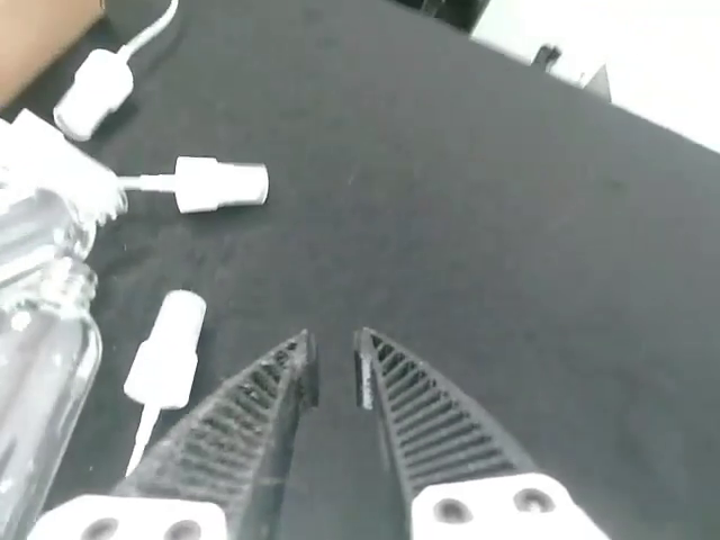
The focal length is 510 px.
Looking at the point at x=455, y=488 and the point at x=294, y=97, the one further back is the point at x=294, y=97.
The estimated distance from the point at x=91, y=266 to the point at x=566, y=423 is 9.1 inches.
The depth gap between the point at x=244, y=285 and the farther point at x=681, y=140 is 7.2 inches.
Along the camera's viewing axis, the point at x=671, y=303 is 12.4 inches out.
